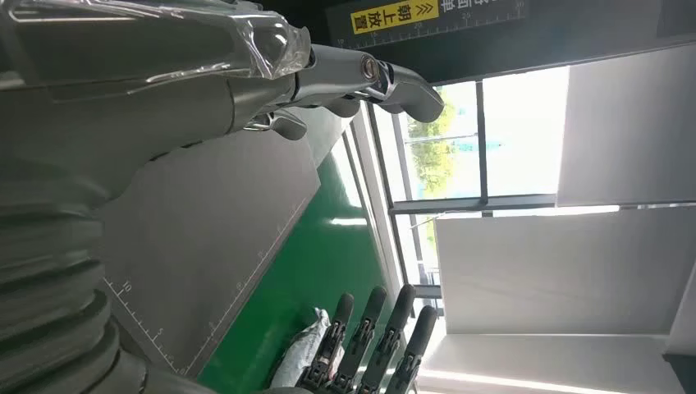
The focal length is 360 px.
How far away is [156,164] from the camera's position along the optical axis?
0.27m

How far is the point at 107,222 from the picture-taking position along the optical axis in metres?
0.23
